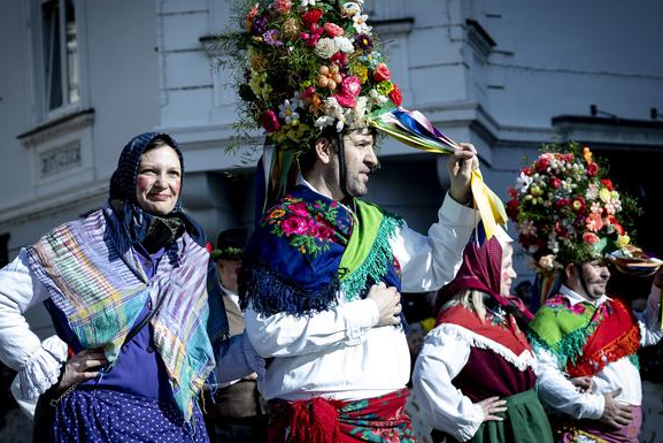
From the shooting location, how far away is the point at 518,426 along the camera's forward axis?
18.1 feet

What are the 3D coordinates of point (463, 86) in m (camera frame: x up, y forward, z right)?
(1.35, 11.39, 1.33)

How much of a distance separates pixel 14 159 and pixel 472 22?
22.1ft

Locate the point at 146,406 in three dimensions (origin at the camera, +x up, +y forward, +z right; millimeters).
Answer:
(-666, 4068, -666)

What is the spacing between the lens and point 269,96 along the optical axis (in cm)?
436

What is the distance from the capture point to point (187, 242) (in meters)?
4.46

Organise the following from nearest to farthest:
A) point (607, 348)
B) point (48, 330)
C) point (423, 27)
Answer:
point (607, 348)
point (423, 27)
point (48, 330)

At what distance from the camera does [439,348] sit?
17.7 ft

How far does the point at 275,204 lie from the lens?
4.40 metres

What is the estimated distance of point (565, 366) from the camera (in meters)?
6.27

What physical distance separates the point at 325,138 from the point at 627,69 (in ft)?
32.3

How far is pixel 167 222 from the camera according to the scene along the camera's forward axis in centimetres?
432

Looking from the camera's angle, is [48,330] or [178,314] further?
[48,330]

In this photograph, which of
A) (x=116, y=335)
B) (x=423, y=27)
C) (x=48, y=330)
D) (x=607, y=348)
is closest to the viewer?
(x=116, y=335)

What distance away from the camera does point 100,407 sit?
4.01 metres

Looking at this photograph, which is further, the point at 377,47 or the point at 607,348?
the point at 607,348

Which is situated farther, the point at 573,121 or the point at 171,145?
the point at 573,121

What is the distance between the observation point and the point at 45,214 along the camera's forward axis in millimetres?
14388

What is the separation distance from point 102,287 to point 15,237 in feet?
36.9

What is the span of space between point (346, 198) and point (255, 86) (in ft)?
1.85

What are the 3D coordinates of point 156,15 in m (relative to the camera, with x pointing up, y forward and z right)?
(2.20, 12.12, -1.87)

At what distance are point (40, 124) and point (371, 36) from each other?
10568mm

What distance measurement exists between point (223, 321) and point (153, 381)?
0.45 metres
